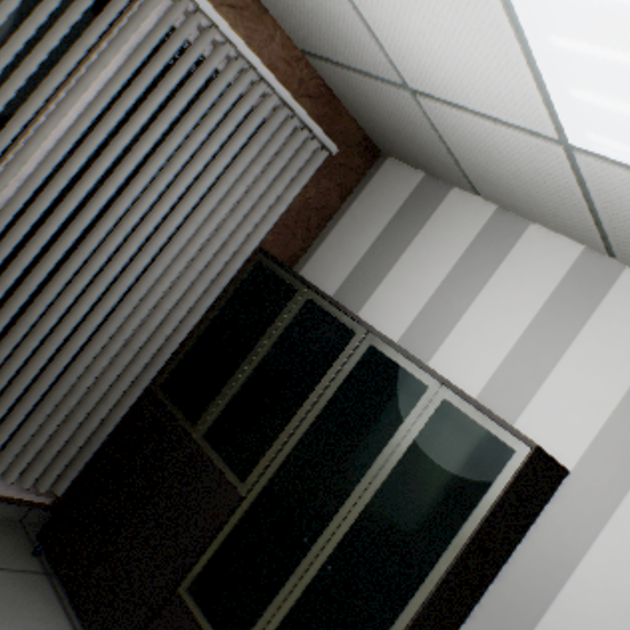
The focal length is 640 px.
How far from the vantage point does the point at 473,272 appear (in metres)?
3.74

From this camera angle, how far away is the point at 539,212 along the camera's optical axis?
3.39 meters

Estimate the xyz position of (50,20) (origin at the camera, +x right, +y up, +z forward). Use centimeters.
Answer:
(-121, 141, 340)

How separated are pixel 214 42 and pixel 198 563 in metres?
2.75

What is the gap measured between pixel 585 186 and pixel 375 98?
4.74 feet

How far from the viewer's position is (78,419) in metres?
4.10

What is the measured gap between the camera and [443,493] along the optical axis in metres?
2.69

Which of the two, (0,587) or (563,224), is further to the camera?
(0,587)

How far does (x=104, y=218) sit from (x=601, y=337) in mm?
2698

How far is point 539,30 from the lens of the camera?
199cm

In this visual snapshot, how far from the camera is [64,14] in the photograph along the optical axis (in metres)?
3.18

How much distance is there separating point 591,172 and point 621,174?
7.2 inches

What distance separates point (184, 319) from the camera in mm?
4259

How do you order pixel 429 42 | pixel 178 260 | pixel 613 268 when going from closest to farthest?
pixel 429 42 < pixel 613 268 < pixel 178 260

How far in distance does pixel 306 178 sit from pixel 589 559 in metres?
2.79

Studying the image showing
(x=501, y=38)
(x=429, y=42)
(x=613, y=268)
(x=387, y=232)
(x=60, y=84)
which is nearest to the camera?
(x=501, y=38)

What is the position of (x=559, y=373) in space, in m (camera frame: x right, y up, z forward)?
(1.29, -0.31, 3.15)

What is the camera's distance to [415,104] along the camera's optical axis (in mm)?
3337

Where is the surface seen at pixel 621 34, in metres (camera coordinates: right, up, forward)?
(0.89, 0.81, 1.72)

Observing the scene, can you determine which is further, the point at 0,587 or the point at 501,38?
the point at 0,587

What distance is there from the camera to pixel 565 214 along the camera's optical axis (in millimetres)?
3152

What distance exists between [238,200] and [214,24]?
1132 millimetres

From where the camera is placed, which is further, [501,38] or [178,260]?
[178,260]
